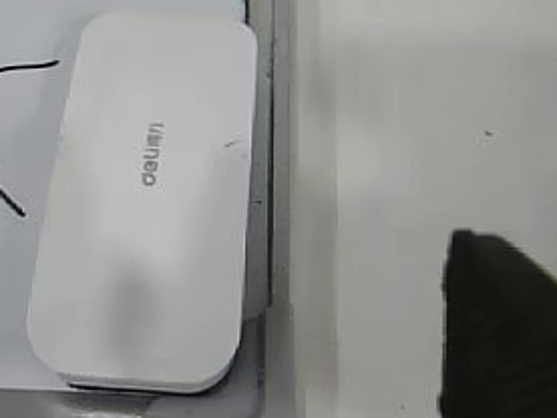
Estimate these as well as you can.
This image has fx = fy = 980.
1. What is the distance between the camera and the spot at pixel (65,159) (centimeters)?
30.0 cm.
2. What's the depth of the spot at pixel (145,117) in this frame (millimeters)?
307 mm.
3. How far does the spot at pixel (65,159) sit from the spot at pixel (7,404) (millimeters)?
74 mm.
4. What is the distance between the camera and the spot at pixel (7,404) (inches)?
11.5 in.
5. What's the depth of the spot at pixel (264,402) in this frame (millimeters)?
292 mm.
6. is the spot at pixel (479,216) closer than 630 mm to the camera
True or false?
True.
